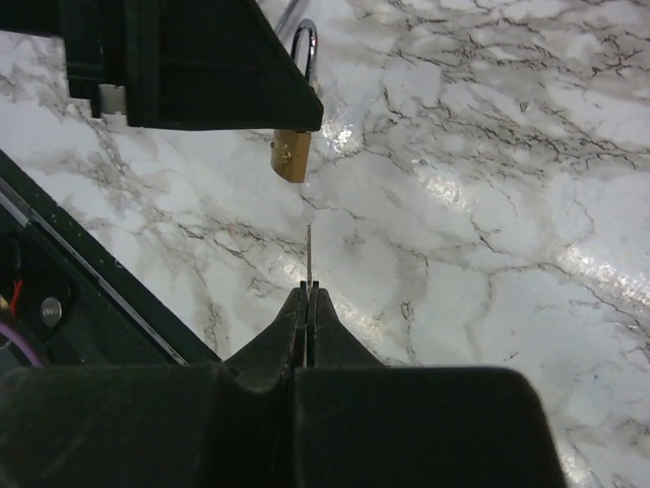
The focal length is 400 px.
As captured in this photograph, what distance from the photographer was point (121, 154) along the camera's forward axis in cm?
37.8

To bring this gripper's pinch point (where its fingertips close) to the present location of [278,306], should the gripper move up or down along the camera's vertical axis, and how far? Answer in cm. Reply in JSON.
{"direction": "down", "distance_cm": 2.7}

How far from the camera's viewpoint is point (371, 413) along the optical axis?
0.104 feet

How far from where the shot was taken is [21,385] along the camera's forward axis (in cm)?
3.3

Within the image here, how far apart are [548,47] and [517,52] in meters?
0.018

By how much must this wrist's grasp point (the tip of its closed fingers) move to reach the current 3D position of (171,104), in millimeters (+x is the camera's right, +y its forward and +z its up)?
(-52, -1, 73)

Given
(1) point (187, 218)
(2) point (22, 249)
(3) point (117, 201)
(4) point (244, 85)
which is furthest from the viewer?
(2) point (22, 249)

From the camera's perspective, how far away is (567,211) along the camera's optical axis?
239 mm

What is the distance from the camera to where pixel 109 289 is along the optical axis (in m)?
0.380

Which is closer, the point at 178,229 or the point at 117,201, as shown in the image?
the point at 178,229

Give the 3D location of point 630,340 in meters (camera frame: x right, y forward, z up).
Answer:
(0.172, 0.224, -0.053)

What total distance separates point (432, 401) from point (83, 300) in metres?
0.436

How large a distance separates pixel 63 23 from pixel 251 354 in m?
0.108

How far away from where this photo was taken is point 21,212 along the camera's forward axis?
1.421 ft

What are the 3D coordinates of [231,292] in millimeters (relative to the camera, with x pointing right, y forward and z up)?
(-79, 325, -37)

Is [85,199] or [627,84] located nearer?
[627,84]

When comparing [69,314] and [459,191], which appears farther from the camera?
[69,314]

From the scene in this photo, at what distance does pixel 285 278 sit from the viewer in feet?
1.008

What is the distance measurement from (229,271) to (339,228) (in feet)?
0.333

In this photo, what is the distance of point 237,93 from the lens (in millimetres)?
161

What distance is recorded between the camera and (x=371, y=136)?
0.287 metres

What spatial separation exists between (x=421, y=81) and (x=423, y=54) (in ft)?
0.064

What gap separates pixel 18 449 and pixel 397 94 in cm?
28.9

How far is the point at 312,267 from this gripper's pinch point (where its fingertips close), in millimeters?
150

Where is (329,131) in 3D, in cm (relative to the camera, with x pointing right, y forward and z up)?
(0.1, 29.9, 8.6)

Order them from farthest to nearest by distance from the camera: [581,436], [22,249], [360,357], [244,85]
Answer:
[22,249], [581,436], [244,85], [360,357]

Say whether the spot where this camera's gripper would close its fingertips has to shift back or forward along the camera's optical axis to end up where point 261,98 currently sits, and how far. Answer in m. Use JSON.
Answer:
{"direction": "forward", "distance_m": 0.019}
